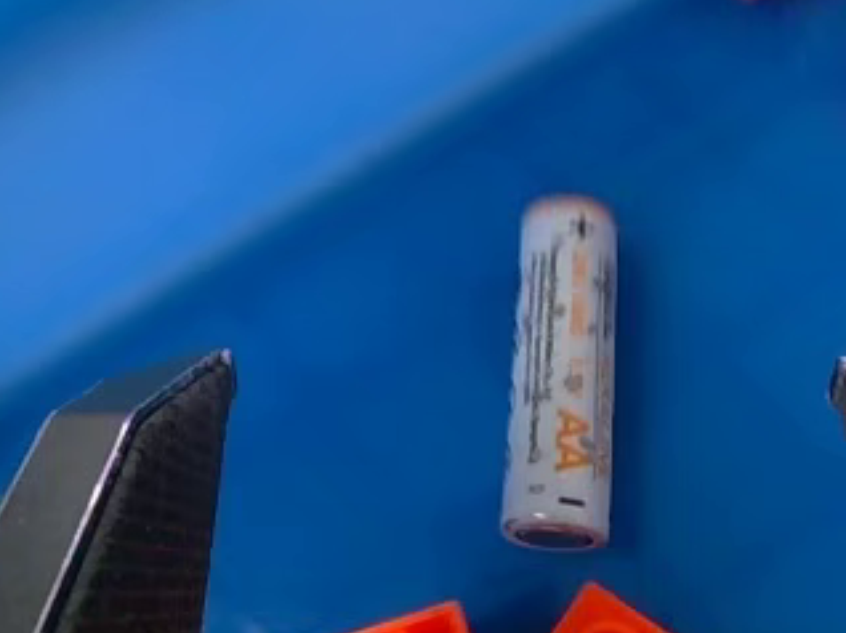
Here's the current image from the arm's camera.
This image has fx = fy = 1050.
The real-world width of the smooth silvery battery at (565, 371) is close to 1.4 centimetres.
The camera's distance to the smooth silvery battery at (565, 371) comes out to 14.5 centimetres.
